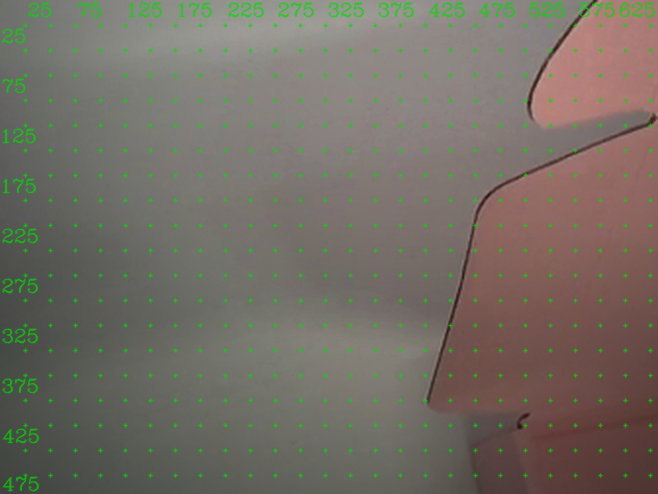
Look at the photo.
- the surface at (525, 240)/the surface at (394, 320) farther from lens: the surface at (394, 320)
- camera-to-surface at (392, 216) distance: 27 cm
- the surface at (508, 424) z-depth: 25 cm
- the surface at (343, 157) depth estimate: 27 cm
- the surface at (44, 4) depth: 27 cm
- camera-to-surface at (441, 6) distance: 30 cm
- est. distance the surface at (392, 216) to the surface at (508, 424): 8 cm
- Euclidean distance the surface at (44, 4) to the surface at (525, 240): 19 cm
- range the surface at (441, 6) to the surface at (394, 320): 13 cm
